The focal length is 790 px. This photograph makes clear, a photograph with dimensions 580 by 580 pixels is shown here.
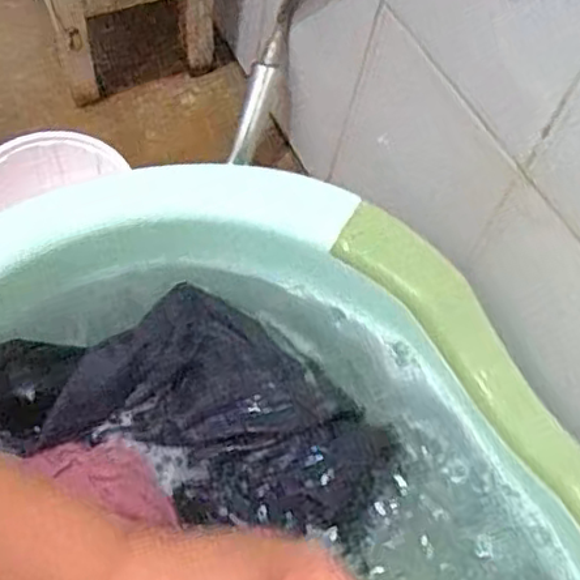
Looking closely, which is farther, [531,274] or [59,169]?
[59,169]

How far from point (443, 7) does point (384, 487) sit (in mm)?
351

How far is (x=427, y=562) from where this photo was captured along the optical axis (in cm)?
56.5

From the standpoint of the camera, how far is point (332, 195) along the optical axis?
0.662 metres

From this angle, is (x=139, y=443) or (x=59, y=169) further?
(x=59, y=169)

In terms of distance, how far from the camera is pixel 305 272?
2.133 feet

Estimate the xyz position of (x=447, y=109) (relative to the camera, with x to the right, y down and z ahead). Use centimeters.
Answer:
(12.8, -15.0, 65.9)

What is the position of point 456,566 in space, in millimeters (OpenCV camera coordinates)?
(102, 172, 565)

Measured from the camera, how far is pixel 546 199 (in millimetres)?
580

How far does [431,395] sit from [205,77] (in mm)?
542

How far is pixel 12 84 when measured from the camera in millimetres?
964

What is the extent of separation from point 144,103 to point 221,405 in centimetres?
51.3

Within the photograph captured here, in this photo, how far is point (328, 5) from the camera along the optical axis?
74.6 centimetres

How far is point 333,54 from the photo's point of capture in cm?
78.5

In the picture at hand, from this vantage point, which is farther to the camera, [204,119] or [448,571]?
[204,119]

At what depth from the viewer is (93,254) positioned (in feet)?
1.998

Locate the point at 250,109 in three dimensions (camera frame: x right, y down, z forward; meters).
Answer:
(-0.044, -0.203, 0.867)

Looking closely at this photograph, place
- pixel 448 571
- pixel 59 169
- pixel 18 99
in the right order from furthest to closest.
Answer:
pixel 18 99 → pixel 59 169 → pixel 448 571

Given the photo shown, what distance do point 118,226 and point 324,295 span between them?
175mm

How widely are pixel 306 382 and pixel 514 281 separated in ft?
0.598

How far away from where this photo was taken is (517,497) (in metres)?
0.585

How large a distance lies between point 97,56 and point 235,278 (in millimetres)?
415

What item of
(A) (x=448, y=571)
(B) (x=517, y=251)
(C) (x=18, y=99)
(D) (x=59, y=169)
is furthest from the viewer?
(C) (x=18, y=99)
